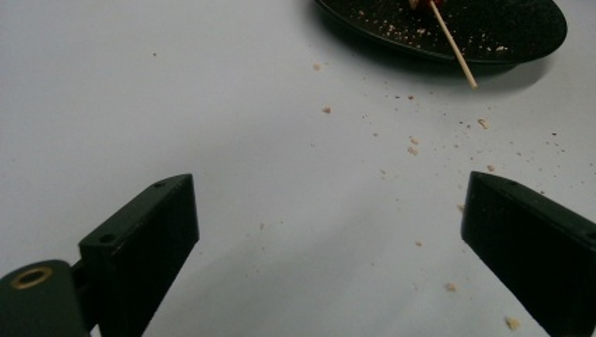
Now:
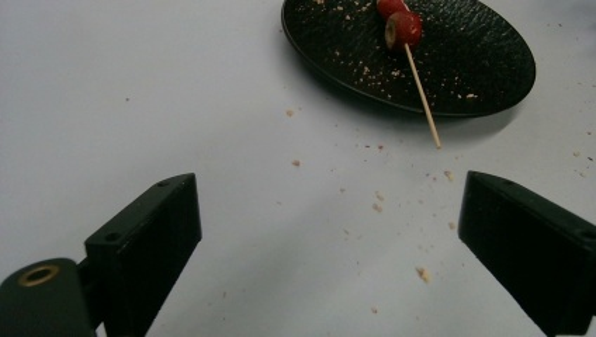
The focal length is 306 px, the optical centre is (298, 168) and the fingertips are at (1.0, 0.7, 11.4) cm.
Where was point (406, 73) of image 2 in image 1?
[431, 31]
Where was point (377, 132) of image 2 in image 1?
[406, 85]
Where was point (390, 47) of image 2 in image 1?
[413, 6]
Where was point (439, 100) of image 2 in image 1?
[469, 52]
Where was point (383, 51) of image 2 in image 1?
[406, 12]
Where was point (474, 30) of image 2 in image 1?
out of view
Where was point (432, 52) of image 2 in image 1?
[456, 15]
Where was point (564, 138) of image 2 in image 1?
out of view
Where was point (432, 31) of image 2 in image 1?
out of view
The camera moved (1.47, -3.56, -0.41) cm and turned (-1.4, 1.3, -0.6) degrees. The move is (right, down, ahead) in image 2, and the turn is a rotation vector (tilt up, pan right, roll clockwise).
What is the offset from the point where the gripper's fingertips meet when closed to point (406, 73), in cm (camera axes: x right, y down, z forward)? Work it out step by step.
Same point in image 1: (431, 31)
Lens distortion: small
Without the rotation = (431, 31) rotated by (1.4, -1.3, 0.6) degrees = (426, 25)
Disparity in y = 25 − 73 = -48 px
Pixels from centre = 25 − 168 = -143 px
Depth = (focal length × move down − pixels from centre × move ahead) ÷ disparity = (306 × (-3.56) − (-143) × (-0.41)) ÷ (-48) = (-1089.36 − 58.63) ÷ (-48) = -1147.99 ÷ (-48) = 23.9 cm
Right of the camera = (x − centre x) × depth ÷ focal length = (406 − 298) × 23.9 ÷ 306 = 8.4 cm
Down from the camera = (y − centre y) × depth ÷ focal length = (73 − 168) × 23.9 ÷ 306 = -7.4 cm
Offset = (right, down, depth) − fingertips = (8.4, -7.4, 23.9) − (1.0, 0.7, 11.4) = (7.4, -8.1, 12.5) cm
Between the fingers? no
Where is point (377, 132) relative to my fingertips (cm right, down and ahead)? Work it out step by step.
Same point in image 1: (406, 85)
Lens distortion: small
Without the rotation = (406, 85) rotated by (1.4, -1.3, 0.6) degrees = (400, 79)
Disparity in y = 79 − 132 = -53 px
Pixels from centre = 79 − 168 = -89 px
Depth = (focal length × move down − pixels from centre × move ahead) ÷ disparity = (306 × (-3.56) − (-89) × (-0.41)) ÷ (-53) = (-1089.36 − 36.49) ÷ (-53) = -1125.85 ÷ (-53) = 21.2 cm
Right of the camera = (x − centre x) × depth ÷ focal length = (377 − 298) × 21.2 ÷ 306 = 5.5 cm
Down from the camera = (y − centre y) × depth ÷ focal length = (132 − 168) × 21.2 ÷ 306 = -2.5 cm
Offset = (right, down, depth) − fingertips = (5.5, -2.5, 21.2) − (1.0, 0.7, 11.4) = (4.5, -3.2, 9.8) cm
Between the fingers? no
